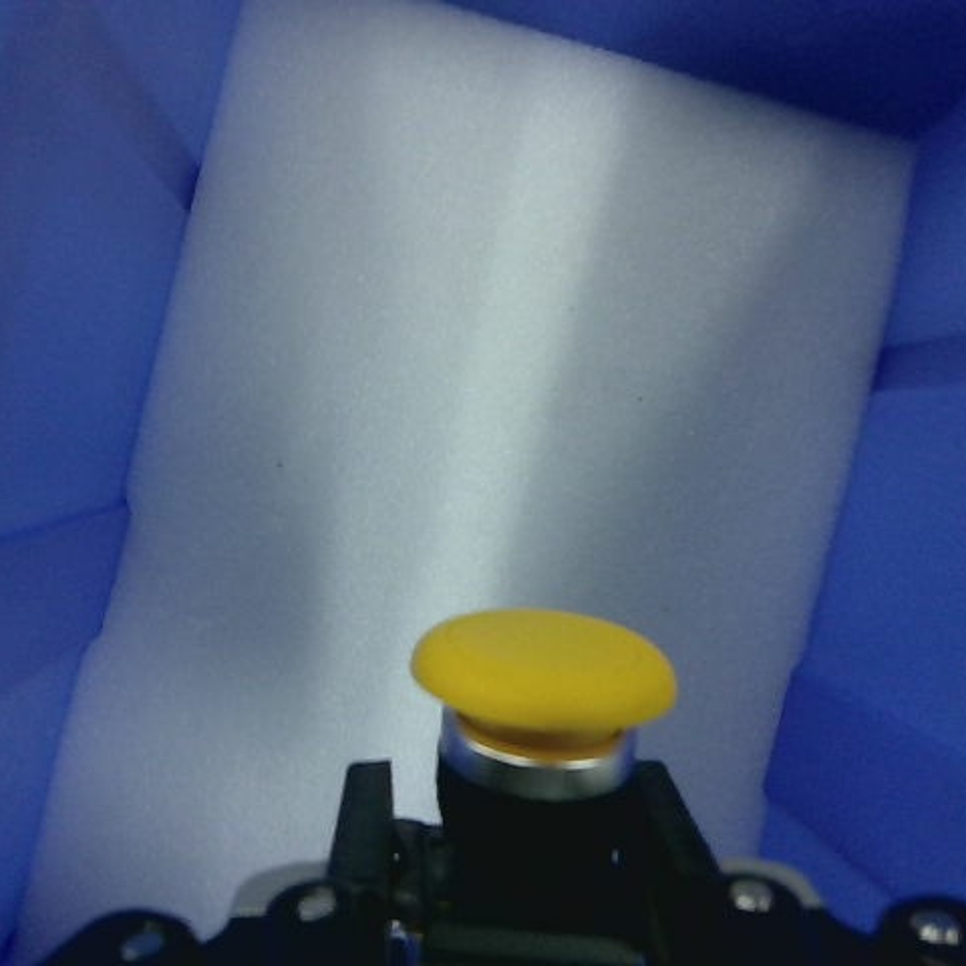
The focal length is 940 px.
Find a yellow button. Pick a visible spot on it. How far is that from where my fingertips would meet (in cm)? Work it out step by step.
Where the fingertips would meet: at (505, 820), depth ≈ 16.0 cm
Yellow button: at (550, 679), depth ≈ 14.3 cm
Ahead = object depth - fingertip depth = 14.3 - 16.0 = -1.7 cm
Right of the fingertips ≈ 0.6 cm
Down from the fingertips ≈ -2.8 cm
Straight-line distance = sqrt(ahead^2 + right^2 + down^2) = sqrt((-1.7)^2 + 0.6^2 + (-2.8)^2) = 3.3 cm
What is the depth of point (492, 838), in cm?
14.0
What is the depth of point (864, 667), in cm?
21.4
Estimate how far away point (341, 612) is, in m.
0.23
